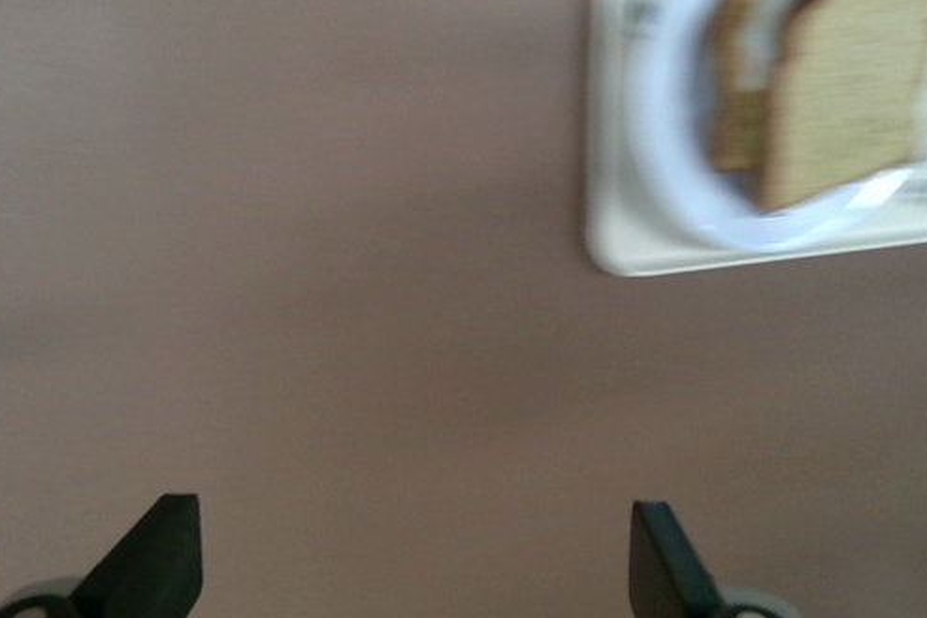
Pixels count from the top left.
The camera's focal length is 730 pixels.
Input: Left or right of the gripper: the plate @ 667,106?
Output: Confirmed: right.
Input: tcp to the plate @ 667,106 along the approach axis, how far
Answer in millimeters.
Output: About 326 millimeters, forward only.
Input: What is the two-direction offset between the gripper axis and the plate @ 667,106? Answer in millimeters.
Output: Go 143 millimeters right and 138 millimeters up.
